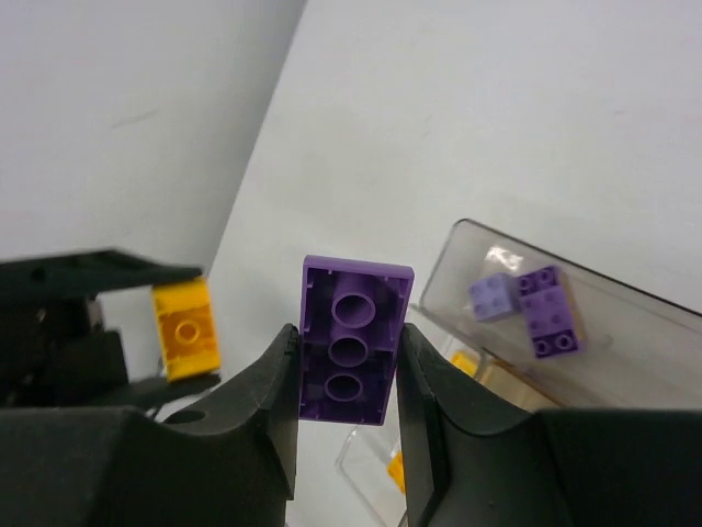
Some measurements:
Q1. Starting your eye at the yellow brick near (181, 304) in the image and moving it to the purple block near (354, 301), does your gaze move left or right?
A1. Right.

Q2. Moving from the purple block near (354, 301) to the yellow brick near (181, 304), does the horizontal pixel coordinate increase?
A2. No.

